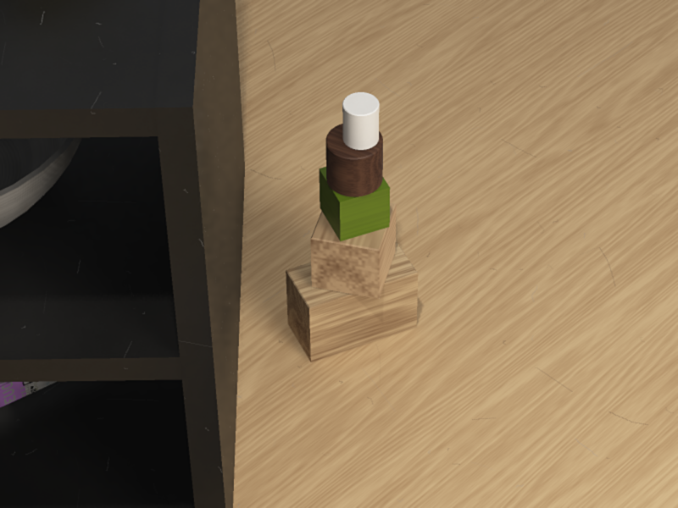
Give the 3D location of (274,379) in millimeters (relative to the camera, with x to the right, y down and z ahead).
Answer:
(-35, 68, 1048)

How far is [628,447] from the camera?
3.319 ft

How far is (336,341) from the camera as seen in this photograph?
105.3cm

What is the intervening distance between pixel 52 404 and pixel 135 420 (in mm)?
46

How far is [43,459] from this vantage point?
991 mm

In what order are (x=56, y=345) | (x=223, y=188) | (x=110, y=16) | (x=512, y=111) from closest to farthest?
1. (x=110, y=16)
2. (x=56, y=345)
3. (x=223, y=188)
4. (x=512, y=111)

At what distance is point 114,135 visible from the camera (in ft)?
2.48

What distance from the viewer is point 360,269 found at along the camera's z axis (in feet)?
3.34

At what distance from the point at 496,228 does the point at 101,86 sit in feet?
1.38

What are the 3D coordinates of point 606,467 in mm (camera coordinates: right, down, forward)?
(139, 111, 1002)

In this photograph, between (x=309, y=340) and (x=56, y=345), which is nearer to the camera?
(x=56, y=345)

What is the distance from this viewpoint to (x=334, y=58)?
124.3 cm

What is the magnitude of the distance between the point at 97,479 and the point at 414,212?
270 millimetres

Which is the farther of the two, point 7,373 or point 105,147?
point 105,147

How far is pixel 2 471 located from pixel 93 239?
0.16 metres

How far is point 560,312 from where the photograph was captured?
1.08 meters

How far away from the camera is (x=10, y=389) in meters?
1.01
